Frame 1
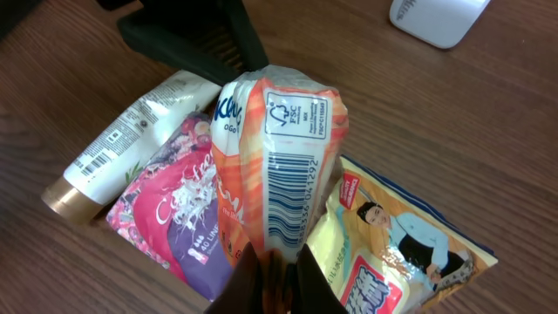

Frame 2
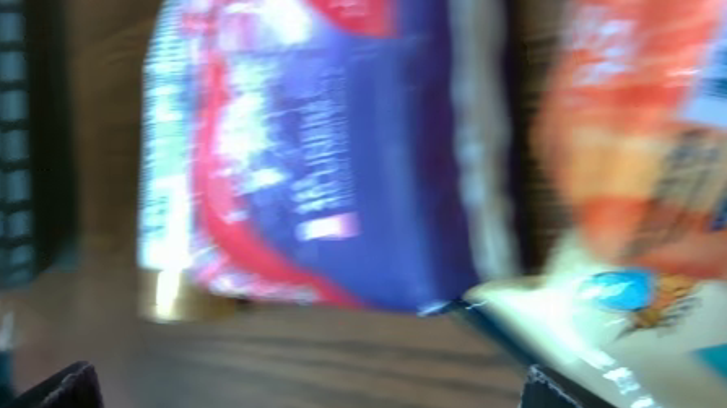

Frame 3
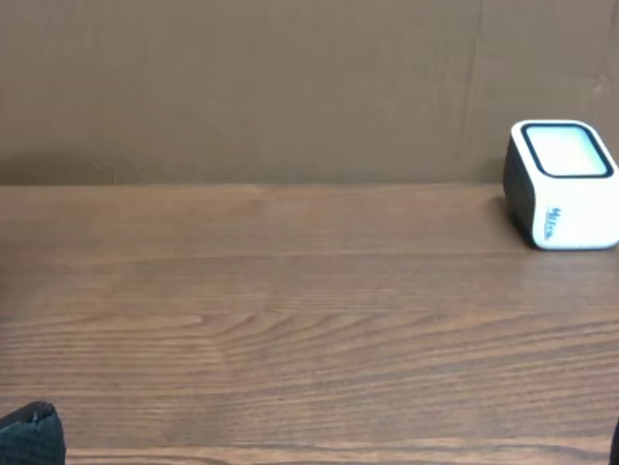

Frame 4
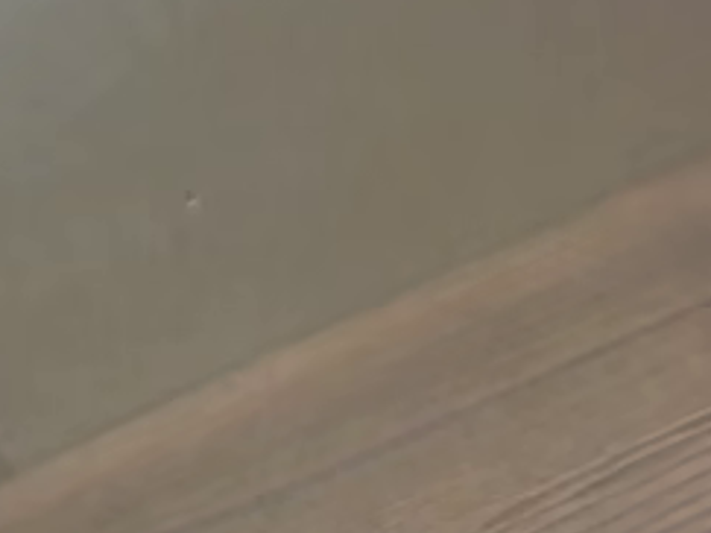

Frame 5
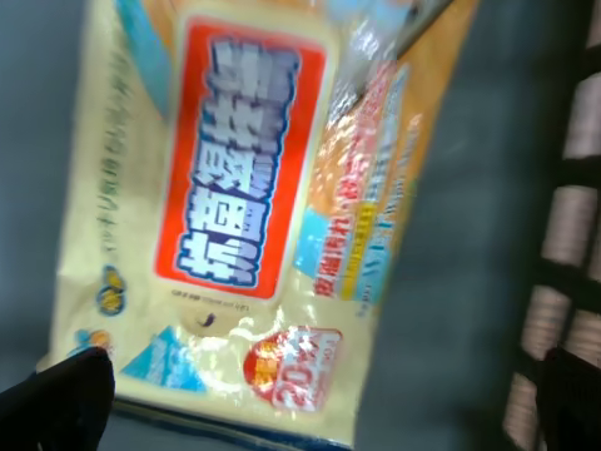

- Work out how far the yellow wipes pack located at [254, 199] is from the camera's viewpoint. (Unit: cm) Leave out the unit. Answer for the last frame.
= 13.8
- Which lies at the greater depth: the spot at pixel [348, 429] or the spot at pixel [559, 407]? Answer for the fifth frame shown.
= spot at pixel [348, 429]
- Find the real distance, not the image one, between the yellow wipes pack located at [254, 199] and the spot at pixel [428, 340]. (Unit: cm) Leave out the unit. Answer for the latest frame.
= 9.5
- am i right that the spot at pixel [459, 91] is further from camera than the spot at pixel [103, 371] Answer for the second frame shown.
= no
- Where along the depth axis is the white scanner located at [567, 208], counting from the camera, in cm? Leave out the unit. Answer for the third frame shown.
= 45.7
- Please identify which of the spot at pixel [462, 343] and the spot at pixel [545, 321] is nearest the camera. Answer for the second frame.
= spot at pixel [545, 321]
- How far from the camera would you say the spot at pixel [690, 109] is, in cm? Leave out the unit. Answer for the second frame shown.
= 8.0
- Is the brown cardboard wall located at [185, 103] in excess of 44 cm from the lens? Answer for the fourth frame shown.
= yes
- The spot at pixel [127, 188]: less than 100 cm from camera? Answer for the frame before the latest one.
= yes
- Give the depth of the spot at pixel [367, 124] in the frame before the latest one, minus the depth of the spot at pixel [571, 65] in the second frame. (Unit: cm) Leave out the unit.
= 50.3
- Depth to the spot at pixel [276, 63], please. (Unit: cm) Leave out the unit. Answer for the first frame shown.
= 34.6
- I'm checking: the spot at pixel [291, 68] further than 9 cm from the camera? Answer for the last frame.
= yes
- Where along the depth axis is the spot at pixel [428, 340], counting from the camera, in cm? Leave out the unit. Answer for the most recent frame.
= 16.9
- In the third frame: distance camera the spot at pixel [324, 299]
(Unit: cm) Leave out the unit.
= 41.8
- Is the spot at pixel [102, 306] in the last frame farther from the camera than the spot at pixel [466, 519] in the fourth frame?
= no
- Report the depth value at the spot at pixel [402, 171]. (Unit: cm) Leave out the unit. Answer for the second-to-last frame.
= 61.8
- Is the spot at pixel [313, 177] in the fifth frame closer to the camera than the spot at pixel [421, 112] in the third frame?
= yes
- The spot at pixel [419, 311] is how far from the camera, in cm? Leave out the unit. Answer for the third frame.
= 40.3
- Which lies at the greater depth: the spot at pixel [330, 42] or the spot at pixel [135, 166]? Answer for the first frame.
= spot at pixel [330, 42]
